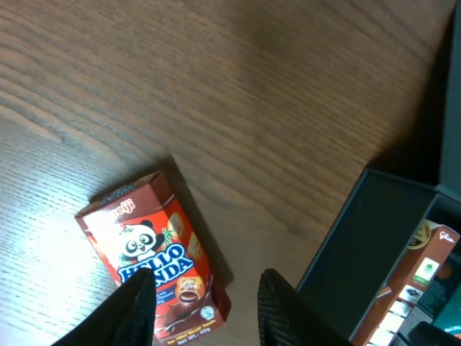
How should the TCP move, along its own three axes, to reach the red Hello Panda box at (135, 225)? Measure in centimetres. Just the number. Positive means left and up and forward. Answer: (5.2, -6.9, 12.6)
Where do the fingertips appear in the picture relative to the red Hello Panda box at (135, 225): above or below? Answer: below
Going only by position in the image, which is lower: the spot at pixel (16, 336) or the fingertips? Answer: the spot at pixel (16, 336)
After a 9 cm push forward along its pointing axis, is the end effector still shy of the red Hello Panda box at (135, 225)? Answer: yes
